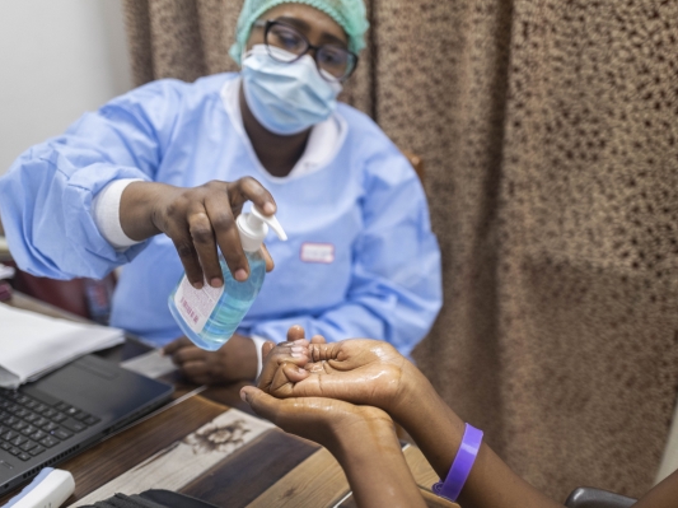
the surgical face mask at column 286, row 91 z distance from camera	90.4cm.
farther target (the white sleeve cuff at column 112, row 214, the spot at pixel column 344, row 186)	The spot at pixel column 344, row 186.
lens-to-purple wristband at column 461, row 465 distance	61.1cm.
the eyeglasses at column 299, row 47 distance to camera	92.2cm.
the hand sanitizer bottle at column 229, row 298 vs the laptop keyboard at column 9, row 416 farther	The laptop keyboard.
the spot at pixel column 299, row 93 depth value	91.1cm.
distance the white sleeve cuff at column 112, row 214 to the purple wristband at column 461, row 465	40.8cm.
